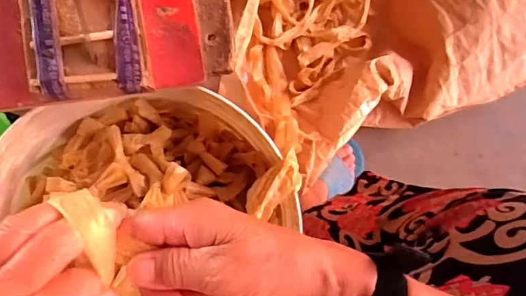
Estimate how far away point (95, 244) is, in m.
0.246
